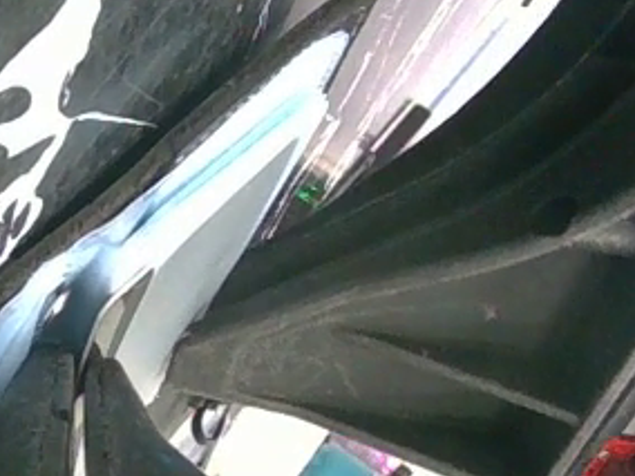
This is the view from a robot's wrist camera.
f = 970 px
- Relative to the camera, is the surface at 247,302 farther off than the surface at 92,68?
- Yes.
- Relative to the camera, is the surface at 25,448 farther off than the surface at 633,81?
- No.
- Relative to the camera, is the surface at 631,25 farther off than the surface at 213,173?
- Yes.
